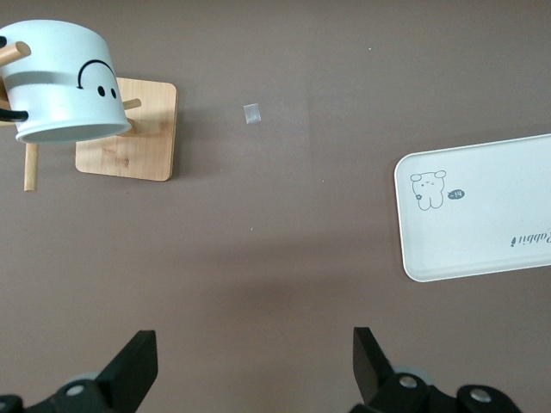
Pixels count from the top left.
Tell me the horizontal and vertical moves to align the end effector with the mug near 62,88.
Left: 17 centimeters, up: 15 centimeters
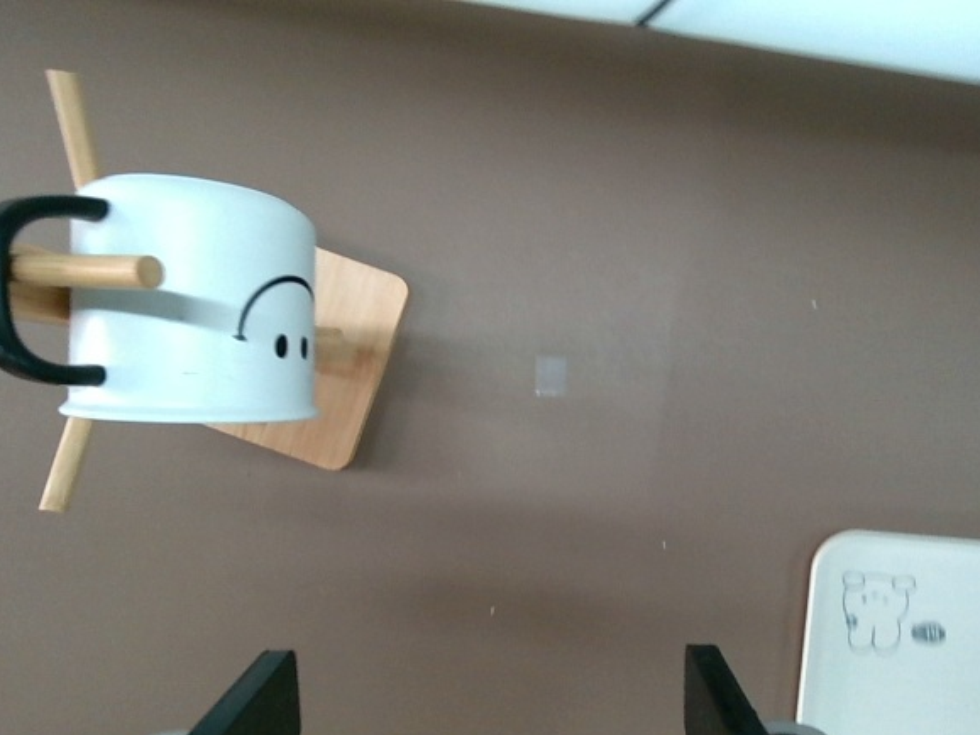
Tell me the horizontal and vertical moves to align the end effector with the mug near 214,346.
Left: 11 centimeters, up: 8 centimeters
